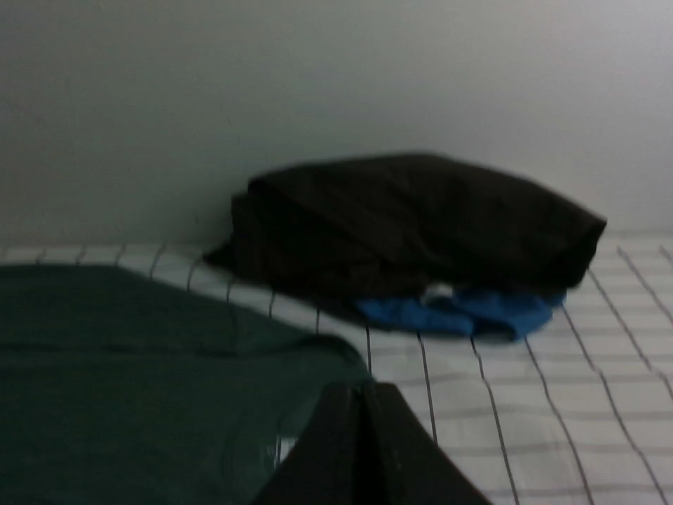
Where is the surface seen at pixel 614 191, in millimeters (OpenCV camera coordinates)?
(317, -70, 729)

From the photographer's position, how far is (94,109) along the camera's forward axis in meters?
0.685

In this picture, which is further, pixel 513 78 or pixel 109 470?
pixel 513 78

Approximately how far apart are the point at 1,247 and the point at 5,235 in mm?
16

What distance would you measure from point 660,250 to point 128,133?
2.003ft

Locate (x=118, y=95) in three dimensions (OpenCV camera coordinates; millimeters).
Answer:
(-229, -165, 675)

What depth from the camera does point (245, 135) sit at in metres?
0.700

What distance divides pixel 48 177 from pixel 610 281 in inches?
24.79

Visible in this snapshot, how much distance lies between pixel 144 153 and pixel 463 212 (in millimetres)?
361

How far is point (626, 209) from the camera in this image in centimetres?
74.2

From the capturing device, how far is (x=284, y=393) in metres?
0.522

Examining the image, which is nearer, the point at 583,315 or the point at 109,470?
the point at 109,470

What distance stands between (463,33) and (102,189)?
434mm

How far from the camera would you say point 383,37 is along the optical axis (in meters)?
0.636

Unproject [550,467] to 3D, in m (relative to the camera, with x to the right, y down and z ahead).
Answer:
(0.151, 0.151, 0.446)

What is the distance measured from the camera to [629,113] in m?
0.678

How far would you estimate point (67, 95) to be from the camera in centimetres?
67.7

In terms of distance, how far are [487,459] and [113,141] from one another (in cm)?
51.2

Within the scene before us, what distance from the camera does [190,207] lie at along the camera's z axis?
75.1 centimetres

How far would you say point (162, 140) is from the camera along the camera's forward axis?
0.705m
